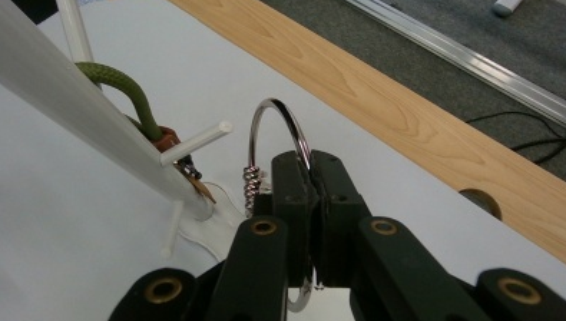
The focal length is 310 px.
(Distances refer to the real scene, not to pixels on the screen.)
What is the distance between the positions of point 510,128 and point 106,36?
1156mm

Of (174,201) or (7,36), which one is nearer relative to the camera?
(7,36)

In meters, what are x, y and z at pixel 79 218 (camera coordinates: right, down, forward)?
(-0.202, 0.058, 0.303)

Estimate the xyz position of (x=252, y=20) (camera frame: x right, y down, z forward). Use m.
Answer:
(-0.040, -0.187, 0.413)

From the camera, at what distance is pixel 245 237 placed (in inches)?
2.73

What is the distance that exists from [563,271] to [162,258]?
13.99 inches

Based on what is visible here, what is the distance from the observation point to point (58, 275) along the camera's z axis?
0.28 m

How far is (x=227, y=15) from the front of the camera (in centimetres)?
41.9

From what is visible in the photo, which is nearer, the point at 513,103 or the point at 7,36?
the point at 7,36

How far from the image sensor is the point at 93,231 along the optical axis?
0.978 ft

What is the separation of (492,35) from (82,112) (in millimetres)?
1422

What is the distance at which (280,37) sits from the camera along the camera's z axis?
401 mm

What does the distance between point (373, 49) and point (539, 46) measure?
0.59 m

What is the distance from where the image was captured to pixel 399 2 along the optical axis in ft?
4.02

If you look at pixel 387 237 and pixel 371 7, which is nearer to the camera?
pixel 387 237

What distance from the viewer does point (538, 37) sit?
1.15 metres

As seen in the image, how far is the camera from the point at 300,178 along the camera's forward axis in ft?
0.31
